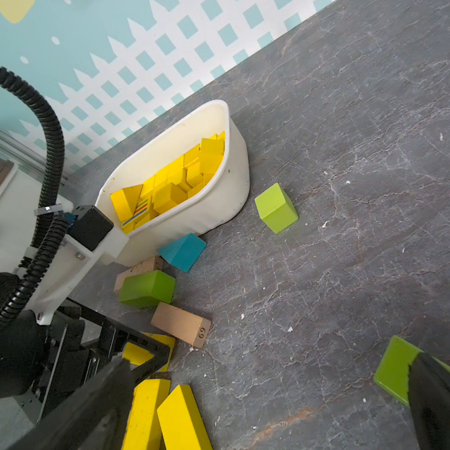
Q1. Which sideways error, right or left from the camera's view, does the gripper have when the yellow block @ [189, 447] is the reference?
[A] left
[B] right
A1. B

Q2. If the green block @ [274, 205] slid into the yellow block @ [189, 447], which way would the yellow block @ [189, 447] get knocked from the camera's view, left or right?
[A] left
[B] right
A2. A

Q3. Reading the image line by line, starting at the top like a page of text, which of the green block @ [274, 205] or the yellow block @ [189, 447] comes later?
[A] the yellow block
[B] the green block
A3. A

